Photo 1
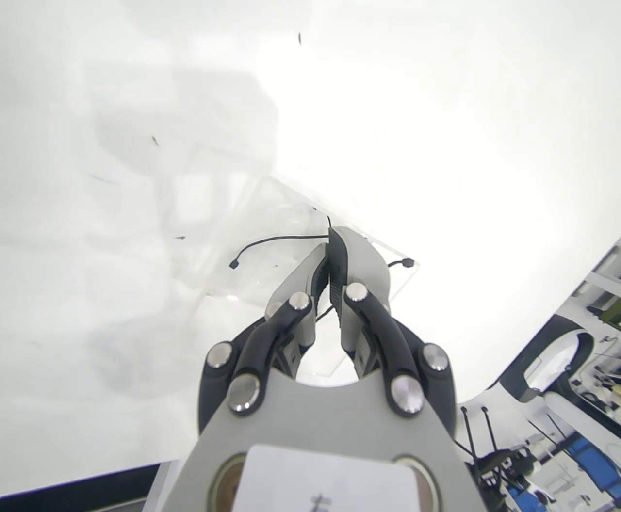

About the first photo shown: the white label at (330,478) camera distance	4.8 cm
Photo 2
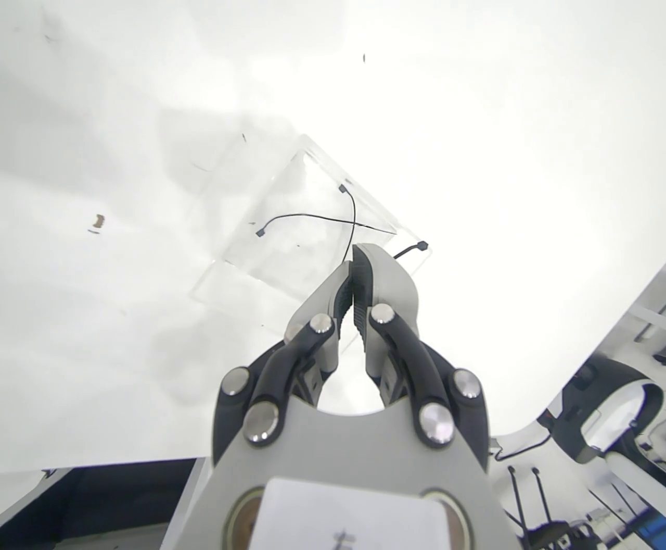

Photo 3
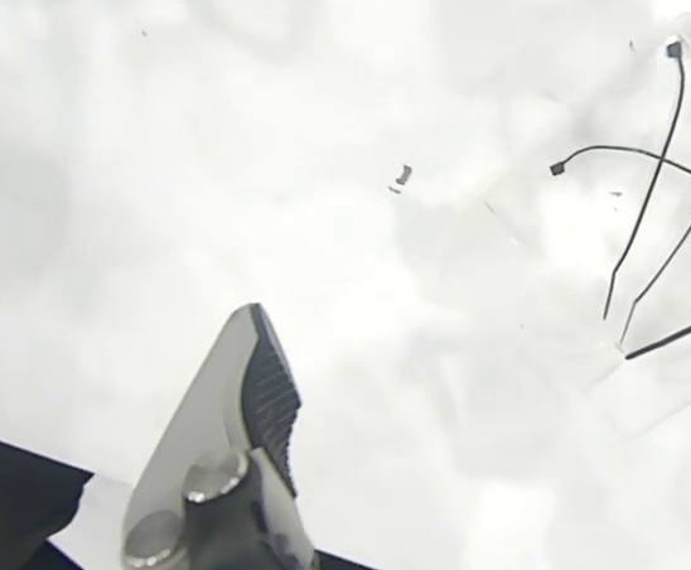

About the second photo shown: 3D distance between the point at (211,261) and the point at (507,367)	33.2 cm
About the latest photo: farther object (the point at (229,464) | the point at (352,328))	the point at (352,328)
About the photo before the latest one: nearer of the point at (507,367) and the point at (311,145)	the point at (311,145)
